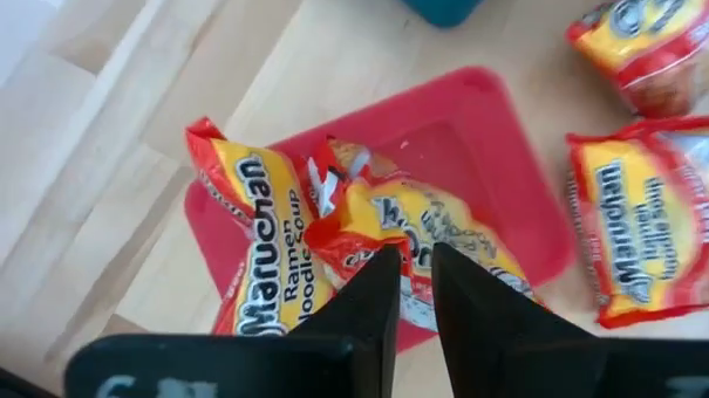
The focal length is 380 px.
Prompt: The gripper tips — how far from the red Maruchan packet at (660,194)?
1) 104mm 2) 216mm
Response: 2)

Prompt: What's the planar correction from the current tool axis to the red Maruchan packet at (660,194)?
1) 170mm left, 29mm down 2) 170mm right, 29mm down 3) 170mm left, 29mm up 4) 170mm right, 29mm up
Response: 2)

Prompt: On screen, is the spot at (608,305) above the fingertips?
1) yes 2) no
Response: 2)

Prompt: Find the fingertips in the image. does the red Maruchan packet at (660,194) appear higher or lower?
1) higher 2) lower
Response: 1)

